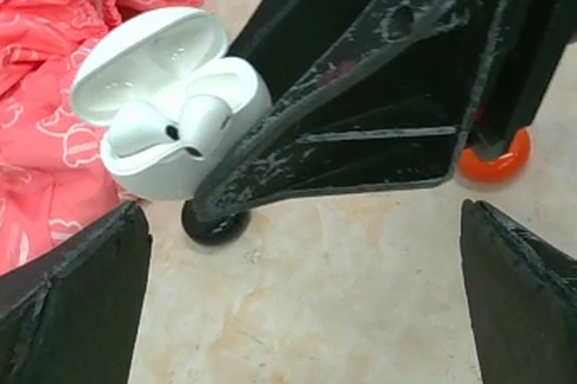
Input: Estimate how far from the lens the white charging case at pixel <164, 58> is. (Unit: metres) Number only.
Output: 0.181
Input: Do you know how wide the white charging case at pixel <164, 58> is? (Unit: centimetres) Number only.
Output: 4.9
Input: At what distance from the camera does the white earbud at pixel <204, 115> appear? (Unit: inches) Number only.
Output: 6.8
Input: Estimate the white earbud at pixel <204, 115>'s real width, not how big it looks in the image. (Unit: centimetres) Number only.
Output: 1.2
